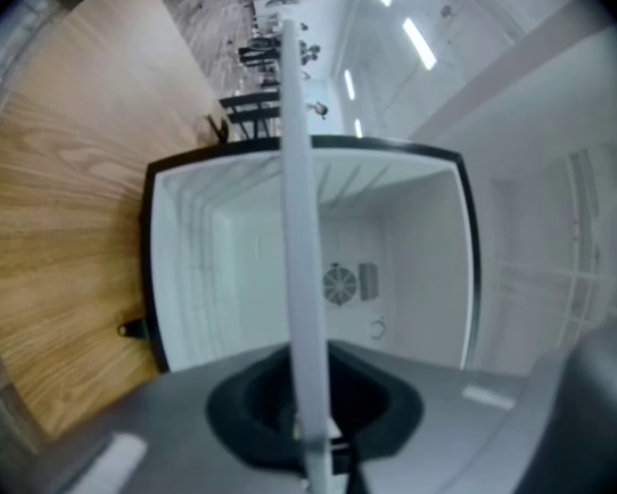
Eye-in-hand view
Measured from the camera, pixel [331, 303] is 14in away.
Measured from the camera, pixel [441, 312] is 9in away.
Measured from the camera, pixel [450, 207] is 8in away.
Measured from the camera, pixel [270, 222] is 14in away.
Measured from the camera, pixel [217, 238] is 12in away.
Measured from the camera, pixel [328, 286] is 14in away.
